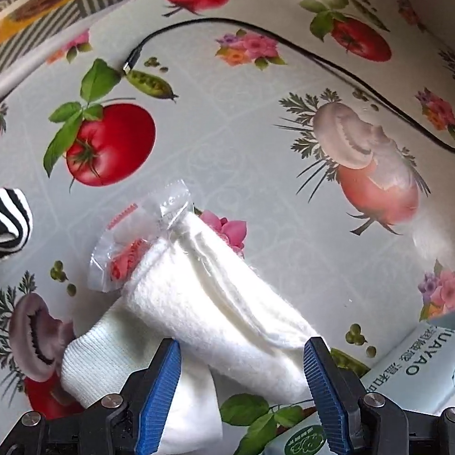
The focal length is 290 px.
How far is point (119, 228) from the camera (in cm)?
14.4
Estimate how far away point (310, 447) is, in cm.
11.8
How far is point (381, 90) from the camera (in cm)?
18.8
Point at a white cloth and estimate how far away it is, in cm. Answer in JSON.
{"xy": [190, 288], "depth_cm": 11.2}
